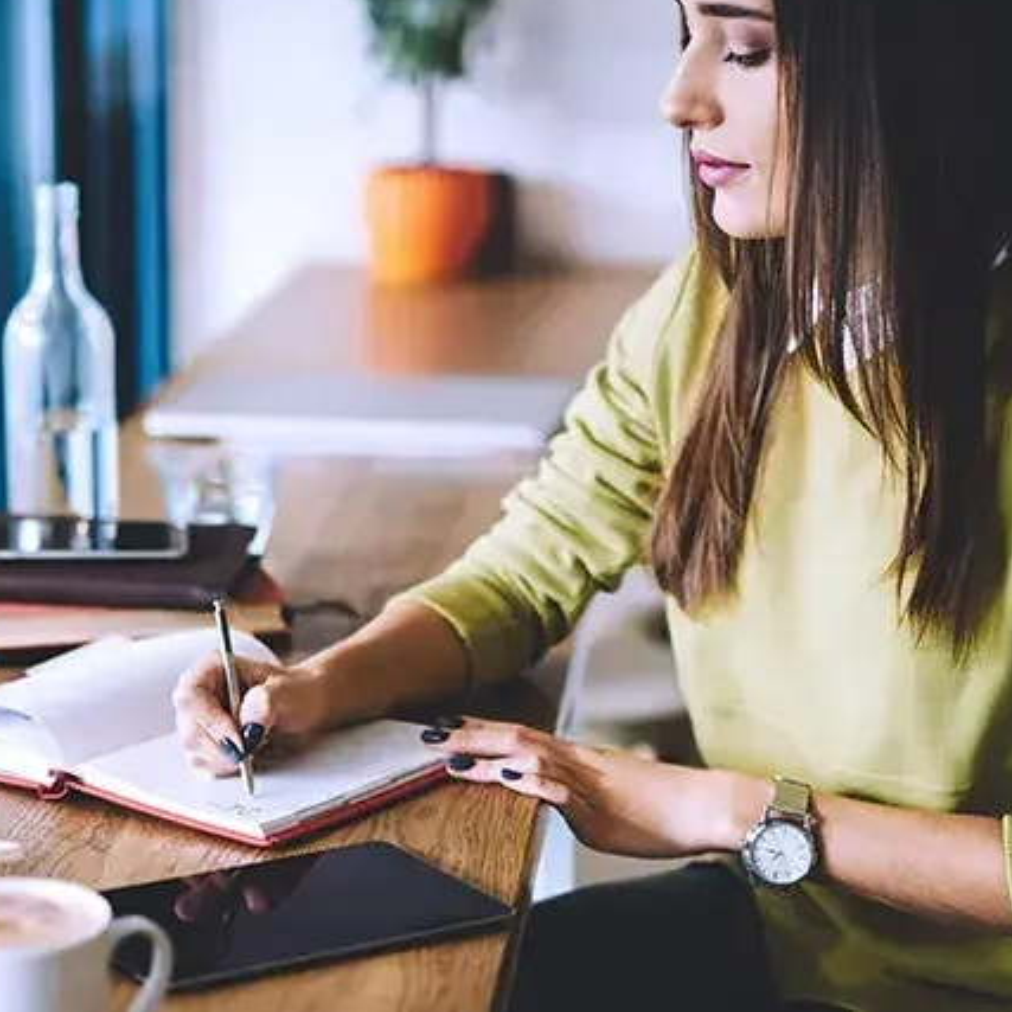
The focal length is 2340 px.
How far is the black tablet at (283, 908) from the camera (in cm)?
111.4
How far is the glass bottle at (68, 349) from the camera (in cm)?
189.5
